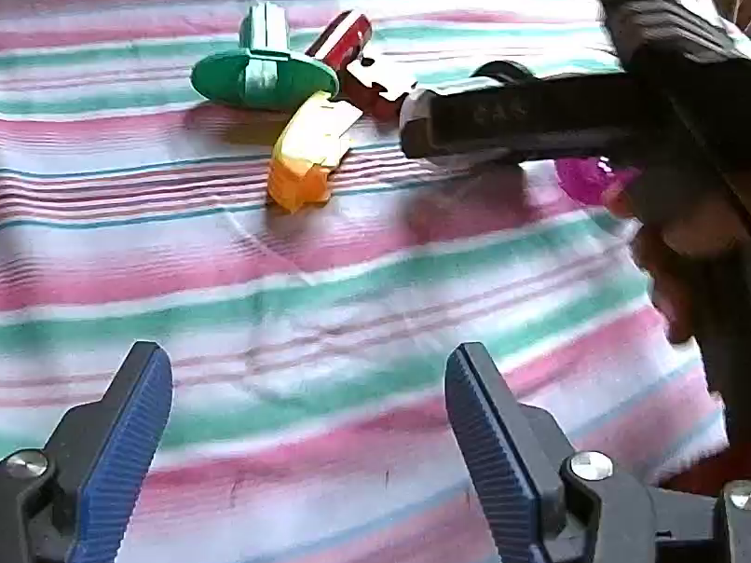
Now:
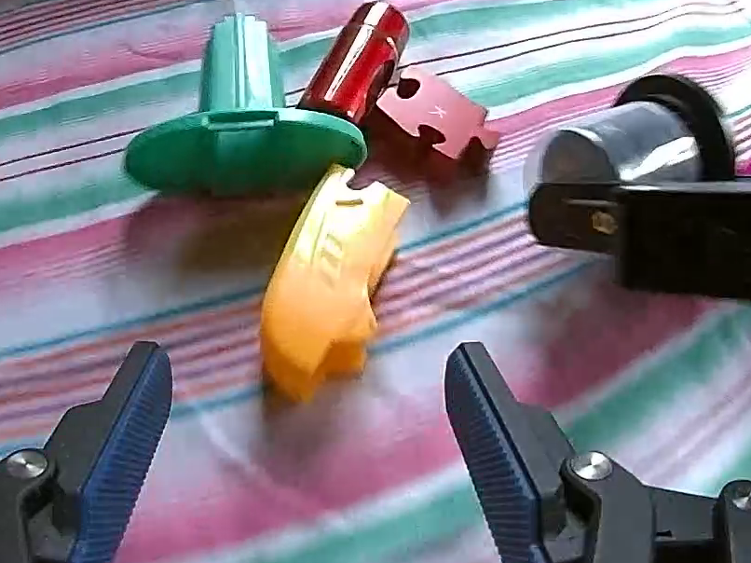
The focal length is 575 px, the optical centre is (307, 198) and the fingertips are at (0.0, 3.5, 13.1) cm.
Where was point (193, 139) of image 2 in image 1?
[235, 64]
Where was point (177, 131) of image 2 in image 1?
[226, 57]
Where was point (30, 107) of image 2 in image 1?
[116, 44]
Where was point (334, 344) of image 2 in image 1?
[314, 166]
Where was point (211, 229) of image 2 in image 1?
[239, 123]
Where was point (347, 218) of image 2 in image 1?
[326, 114]
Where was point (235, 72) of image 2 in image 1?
[264, 29]
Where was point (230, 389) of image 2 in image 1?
[246, 202]
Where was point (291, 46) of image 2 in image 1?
[292, 33]
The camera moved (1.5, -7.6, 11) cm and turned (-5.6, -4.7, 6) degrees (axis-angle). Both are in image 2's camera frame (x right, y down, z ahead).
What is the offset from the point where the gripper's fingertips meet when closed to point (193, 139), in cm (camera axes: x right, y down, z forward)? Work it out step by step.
Match in image 1: (235, 64)
Lens distortion: small
Without the rotation = (235, 64) rotated by (5.6, 4.7, -6) degrees = (264, 11)
Parallax in y = 11 - 139 = -128 px
Pixels from centre = 11 - 198 = -187 px
Depth = (focal length * move down - pixels from centre * move ahead) / parallax = (575 * (-7.6) - (-187) * 11) / (-128) = (-4370 - (-2057)) / (-128) = -2313 / (-128) = 18.1 cm
Right of the camera = (x - centre x) * depth / focal length = (193 - 307) * 18.1 / 575 = -3.6 cm
Down from the camera = (y - centre y) * depth / focal length = (139 - 198) * 18.1 / 575 = -1.9 cm
From the fingertips = (right, down, depth) - fingertips = (-3.6, -1.9, 18.1) - (0.0, 3.5, 13.1) = (-3.6, -5.4, 5.0) cm
Between the fingers? no
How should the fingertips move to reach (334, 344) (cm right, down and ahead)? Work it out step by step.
Match in image 1: (314, 166)
Lens distortion: small
Without the rotation = (314, 166) rotated by (5.6, 4.7, -6) degrees = (355, 106)
Parallax in y = 106 - 344 = -238 px
Pixels from centre = 106 - 198 = -92 px
Depth = (focal length * move down - pixels from centre * move ahead) / parallax = (575 * (-7.6) - (-92) * 11) / (-238) = (-4370 - (-1012)) / (-238) = -3358 / (-238) = 14.1 cm
Right of the camera = (x - centre x) * depth / focal length = (334 - 307) * 14.1 / 575 = 0.7 cm
Down from the camera = (y - centre y) * depth / focal length = (344 - 198) * 14.1 / 575 = 3.6 cm
From the fingertips = (right, down, depth) - fingertips = (0.7, 3.6, 14.1) - (0.0, 3.5, 13.1) = (0.7, 0.1, 1.0) cm
Between the fingers? maybe
